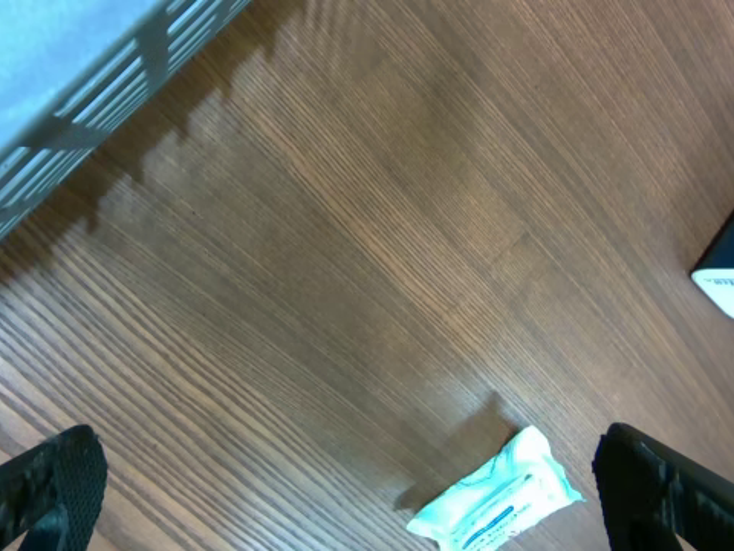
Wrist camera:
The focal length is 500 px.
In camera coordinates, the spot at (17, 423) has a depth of 0.291 meters.
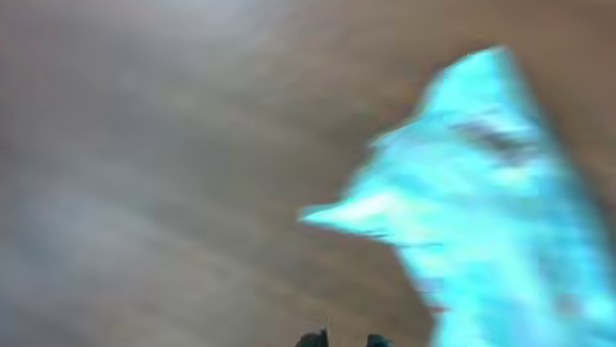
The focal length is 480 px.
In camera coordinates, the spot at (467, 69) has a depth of 0.163 meters.
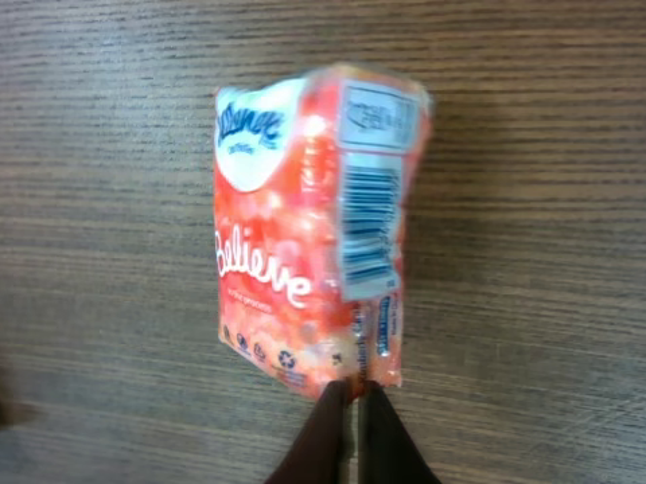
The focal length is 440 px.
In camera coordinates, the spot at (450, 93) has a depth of 0.121 meters.
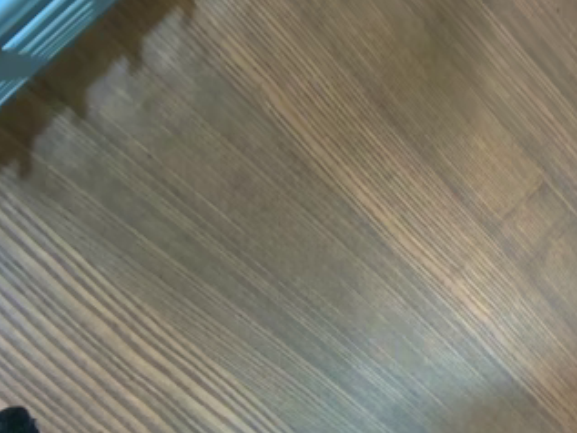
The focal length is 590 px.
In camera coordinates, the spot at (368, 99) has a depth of 0.334 meters.
